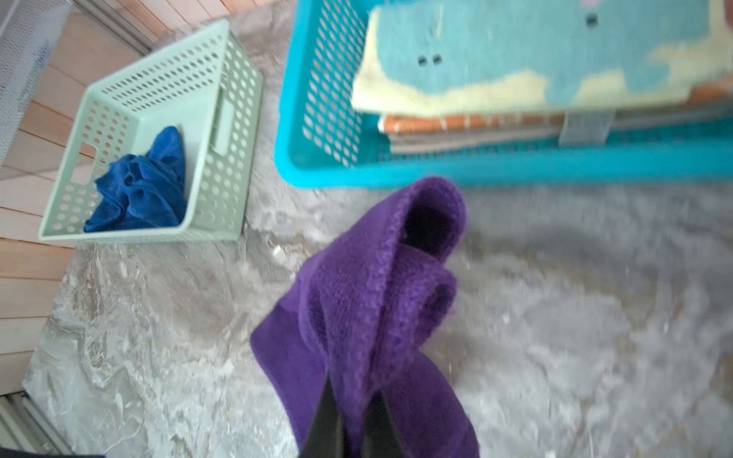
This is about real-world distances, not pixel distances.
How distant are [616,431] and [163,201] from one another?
49.2cm

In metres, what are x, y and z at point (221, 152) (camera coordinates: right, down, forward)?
(-0.151, -0.079, 0.302)

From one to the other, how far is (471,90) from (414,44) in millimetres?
78

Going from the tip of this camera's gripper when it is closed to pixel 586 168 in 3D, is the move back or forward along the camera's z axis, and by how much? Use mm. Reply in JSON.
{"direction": "forward", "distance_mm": 27}

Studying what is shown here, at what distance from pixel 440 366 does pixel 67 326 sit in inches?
24.23

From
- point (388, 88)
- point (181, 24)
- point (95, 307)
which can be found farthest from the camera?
point (181, 24)

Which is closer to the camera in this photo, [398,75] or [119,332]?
[398,75]

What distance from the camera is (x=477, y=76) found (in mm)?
221

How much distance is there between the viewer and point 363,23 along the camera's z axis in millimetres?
290

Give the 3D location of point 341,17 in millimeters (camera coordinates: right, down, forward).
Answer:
(-9, -197, 260)

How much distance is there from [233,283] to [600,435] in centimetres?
35.3

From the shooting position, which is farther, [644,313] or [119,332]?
[119,332]

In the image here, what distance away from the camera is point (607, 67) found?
0.178 meters

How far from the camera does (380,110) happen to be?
0.816 feet

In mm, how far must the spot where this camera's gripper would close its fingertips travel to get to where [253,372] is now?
238

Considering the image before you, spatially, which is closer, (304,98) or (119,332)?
(304,98)

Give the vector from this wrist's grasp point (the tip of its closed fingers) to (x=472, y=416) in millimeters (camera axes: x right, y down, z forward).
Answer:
(96, 89, 104)

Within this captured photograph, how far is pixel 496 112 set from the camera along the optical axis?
21.1 centimetres

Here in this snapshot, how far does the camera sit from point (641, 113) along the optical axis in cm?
18.2

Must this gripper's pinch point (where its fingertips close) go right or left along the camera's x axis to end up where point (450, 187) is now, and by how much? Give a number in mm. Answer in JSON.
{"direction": "right", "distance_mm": 36}

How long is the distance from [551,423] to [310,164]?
0.252 metres

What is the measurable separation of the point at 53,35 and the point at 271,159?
0.426m

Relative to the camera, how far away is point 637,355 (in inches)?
6.76

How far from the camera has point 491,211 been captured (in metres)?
0.226

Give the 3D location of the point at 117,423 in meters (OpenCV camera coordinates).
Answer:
(-0.314, 0.252, 0.345)

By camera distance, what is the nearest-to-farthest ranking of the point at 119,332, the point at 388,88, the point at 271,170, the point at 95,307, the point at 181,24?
the point at 388,88 < the point at 271,170 < the point at 119,332 < the point at 95,307 < the point at 181,24

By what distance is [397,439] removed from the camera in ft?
0.201
